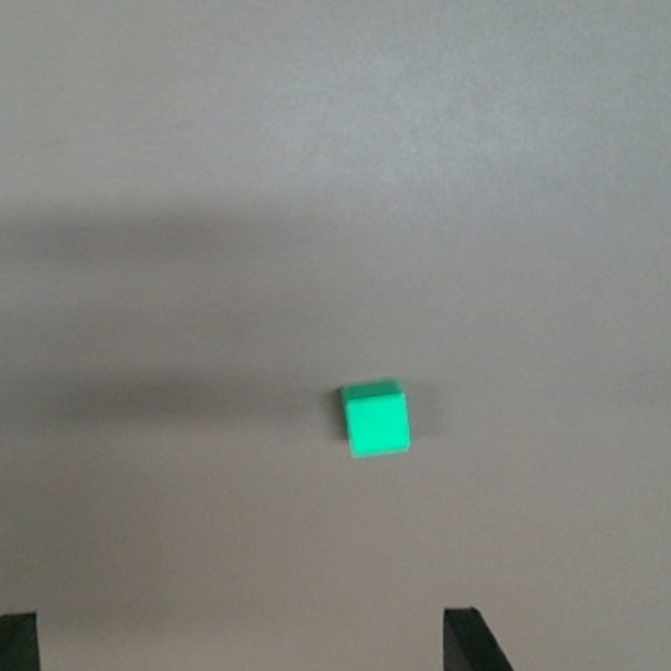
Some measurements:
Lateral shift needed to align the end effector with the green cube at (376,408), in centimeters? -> Right by 6.6 cm
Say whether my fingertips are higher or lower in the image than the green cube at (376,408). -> Lower
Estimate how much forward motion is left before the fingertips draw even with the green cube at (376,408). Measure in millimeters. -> About 247 mm
